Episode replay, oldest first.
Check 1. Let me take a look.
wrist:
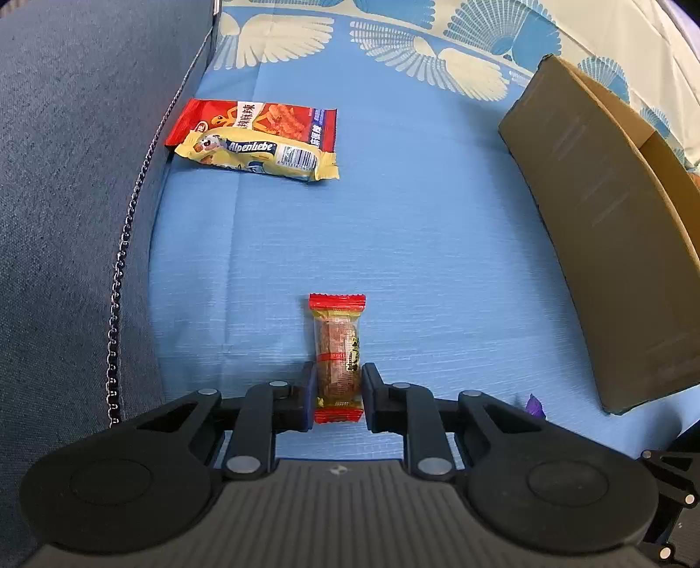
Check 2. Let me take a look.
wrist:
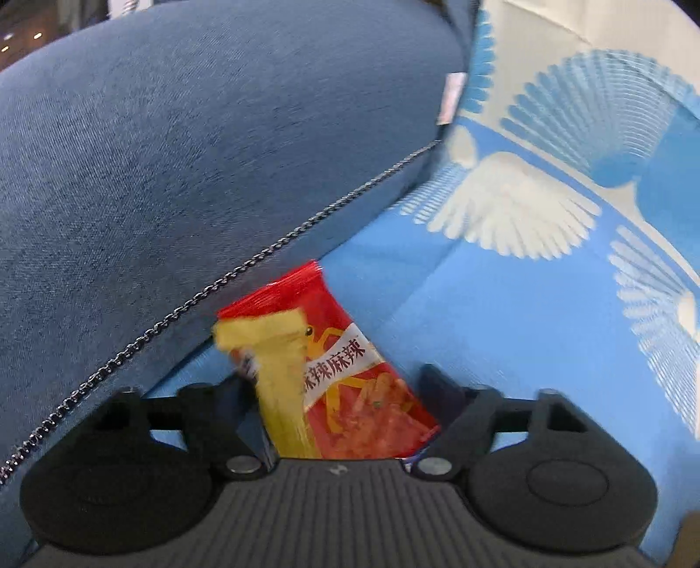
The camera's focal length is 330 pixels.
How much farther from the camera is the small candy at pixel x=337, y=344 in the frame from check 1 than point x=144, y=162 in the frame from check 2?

67 millimetres.

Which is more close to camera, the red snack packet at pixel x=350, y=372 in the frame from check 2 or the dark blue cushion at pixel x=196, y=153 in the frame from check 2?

The dark blue cushion.

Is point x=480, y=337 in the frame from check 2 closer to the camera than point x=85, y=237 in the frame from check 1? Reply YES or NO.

NO.

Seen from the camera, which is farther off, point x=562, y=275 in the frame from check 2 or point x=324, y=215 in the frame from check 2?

Point x=562, y=275 in the frame from check 2.

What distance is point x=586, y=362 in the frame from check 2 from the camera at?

185 millimetres.

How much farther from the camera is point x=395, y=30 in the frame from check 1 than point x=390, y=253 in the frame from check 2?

135 millimetres.

